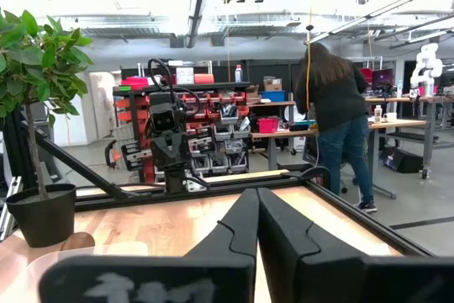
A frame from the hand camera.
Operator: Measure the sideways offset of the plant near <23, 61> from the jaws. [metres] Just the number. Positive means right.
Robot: -0.309
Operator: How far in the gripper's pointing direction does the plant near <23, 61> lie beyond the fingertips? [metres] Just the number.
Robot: 0.311
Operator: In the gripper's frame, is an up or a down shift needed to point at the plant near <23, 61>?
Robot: up
